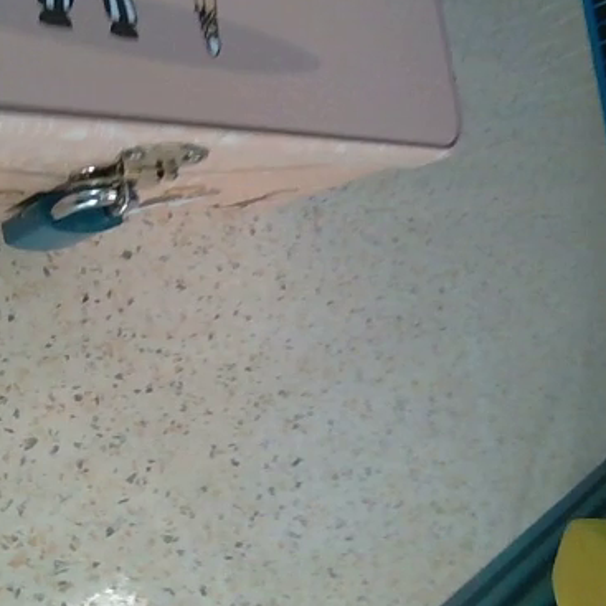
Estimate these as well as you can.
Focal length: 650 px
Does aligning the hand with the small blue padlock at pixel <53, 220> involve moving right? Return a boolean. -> false
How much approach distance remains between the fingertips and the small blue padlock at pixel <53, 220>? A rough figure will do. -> About 9 cm, forward only.
